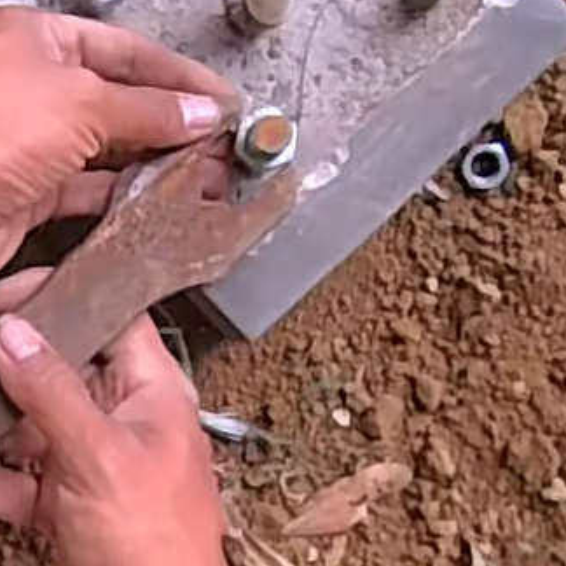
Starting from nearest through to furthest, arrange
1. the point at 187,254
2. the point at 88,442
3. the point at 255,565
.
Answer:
the point at 88,442 < the point at 187,254 < the point at 255,565

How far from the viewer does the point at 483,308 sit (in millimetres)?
567

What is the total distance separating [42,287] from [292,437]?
0.204m

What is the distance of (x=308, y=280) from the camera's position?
0.440 metres

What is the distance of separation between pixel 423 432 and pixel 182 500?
0.745 feet

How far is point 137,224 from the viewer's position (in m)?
0.396

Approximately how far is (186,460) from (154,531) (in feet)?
0.098

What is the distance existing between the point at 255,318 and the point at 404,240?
141mm

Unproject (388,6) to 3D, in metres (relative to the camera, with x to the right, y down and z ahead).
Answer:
(0.046, -0.120, 0.446)

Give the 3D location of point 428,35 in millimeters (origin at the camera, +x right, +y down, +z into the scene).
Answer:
(63, -107, 447)

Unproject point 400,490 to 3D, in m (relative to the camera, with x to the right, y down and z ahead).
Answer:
(0.062, 0.110, 0.561)

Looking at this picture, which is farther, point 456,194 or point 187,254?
point 456,194

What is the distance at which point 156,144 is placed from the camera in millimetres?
386

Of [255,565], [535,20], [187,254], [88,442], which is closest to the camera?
[88,442]

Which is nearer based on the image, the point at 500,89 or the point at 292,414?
the point at 500,89

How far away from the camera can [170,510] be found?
1.183 ft

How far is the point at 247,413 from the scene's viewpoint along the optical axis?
1.795ft

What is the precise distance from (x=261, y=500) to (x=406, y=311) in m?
0.126

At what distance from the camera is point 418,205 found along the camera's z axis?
1.807 feet

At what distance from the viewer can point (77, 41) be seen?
1.245 ft

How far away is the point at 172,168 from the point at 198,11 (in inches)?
3.16

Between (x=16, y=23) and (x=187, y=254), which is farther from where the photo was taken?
(x=187, y=254)

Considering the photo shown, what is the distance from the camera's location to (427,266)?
21.89 inches
